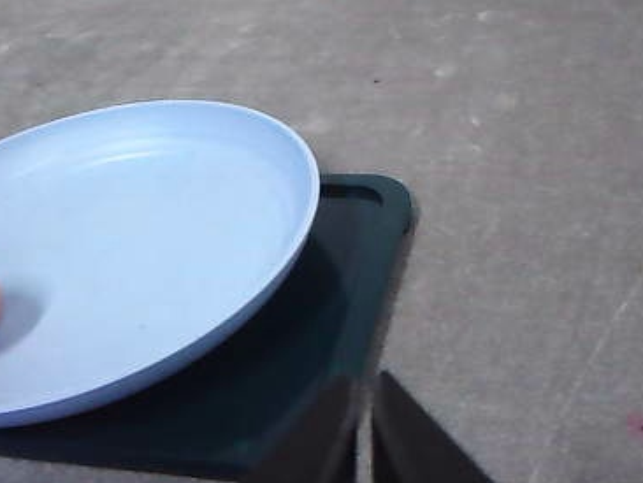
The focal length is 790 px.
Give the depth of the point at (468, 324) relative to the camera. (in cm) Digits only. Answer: 29.2
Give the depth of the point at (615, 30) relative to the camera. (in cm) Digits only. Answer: 47.0
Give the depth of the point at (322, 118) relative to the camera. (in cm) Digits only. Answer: 43.4
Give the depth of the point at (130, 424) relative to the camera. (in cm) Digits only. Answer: 27.2
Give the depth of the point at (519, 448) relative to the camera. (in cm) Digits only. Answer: 24.6
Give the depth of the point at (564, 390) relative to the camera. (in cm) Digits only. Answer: 26.1
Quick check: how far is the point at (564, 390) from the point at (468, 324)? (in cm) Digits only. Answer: 4.5
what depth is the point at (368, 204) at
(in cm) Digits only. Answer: 35.5
